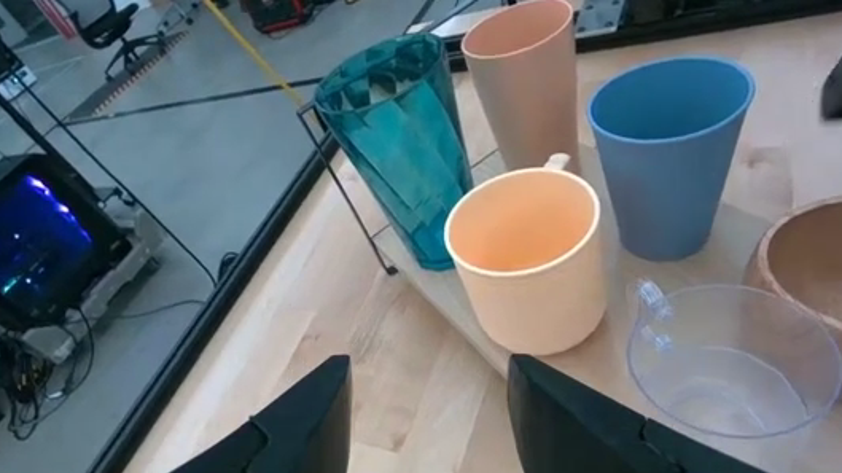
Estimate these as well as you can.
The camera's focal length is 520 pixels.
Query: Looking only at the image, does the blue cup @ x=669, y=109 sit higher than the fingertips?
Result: Yes.
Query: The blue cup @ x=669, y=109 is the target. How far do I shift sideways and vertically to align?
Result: Right 0.164 metres, up 0.054 metres.
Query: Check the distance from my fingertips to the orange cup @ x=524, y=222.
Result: 0.238 metres.
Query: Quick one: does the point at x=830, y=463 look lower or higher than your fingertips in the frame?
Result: Lower.
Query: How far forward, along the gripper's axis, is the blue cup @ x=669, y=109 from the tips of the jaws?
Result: 0.238 metres.
